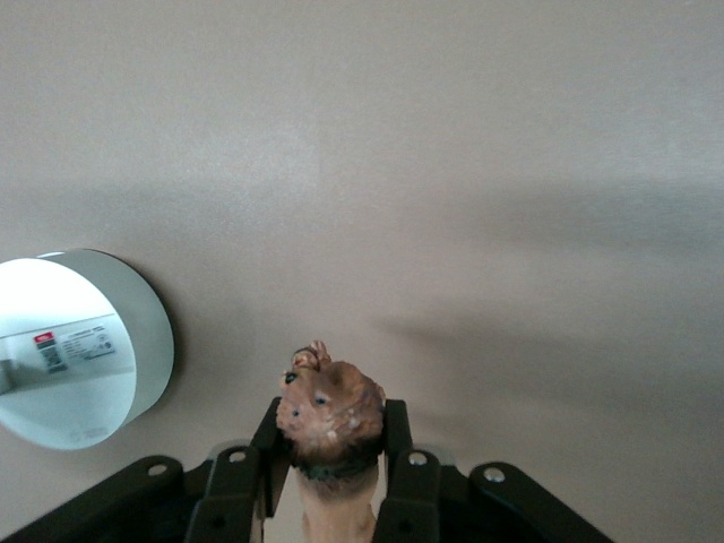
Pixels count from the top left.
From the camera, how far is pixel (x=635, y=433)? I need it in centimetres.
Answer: 24.0 centimetres
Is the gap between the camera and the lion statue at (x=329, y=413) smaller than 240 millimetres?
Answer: yes
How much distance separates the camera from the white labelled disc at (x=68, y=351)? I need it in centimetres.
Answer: 26.2 centimetres
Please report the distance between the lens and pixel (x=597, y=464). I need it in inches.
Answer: 9.7 inches
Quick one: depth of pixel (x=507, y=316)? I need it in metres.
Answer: 0.239 metres
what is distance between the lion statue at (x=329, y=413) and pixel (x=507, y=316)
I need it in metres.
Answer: 0.143 metres
